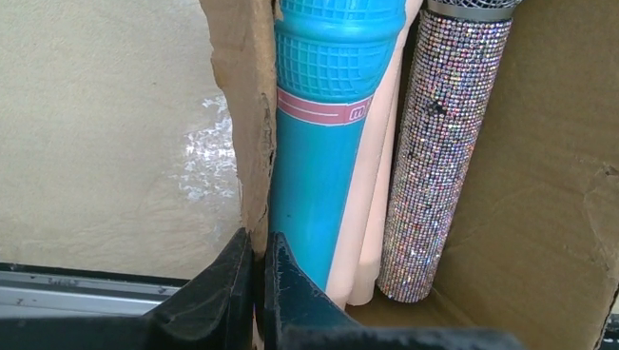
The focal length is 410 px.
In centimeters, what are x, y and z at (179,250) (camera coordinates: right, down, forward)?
(-10.3, 5.9, 31.7)

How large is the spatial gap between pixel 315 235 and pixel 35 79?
22.3 centimetres

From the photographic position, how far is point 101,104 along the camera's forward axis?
266 mm

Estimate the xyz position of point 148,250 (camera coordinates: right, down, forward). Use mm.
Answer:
(-127, 59, 316)

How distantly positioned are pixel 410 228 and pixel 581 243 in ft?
0.259

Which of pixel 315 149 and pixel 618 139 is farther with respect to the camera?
pixel 618 139

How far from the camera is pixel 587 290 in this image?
0.616ft

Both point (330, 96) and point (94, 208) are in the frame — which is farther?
point (94, 208)

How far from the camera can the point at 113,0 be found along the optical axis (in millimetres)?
240

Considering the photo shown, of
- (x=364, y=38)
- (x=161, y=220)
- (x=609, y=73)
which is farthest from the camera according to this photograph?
(x=161, y=220)

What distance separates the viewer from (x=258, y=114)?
108 mm

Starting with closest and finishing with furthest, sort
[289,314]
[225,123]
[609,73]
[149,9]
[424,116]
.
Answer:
[289,314], [609,73], [424,116], [149,9], [225,123]

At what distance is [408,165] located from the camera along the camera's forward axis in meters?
0.218

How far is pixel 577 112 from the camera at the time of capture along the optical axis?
181mm

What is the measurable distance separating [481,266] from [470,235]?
0.060ft

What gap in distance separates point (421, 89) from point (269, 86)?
11.3 cm

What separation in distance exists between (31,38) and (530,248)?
313 mm

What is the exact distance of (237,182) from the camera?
0.296 meters

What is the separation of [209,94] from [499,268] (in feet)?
0.663

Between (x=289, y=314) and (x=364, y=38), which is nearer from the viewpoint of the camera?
(x=289, y=314)

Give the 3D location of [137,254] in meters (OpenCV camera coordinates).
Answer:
(-0.136, 0.063, 0.316)

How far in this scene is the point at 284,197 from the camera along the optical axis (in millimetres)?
153

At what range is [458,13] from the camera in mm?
176
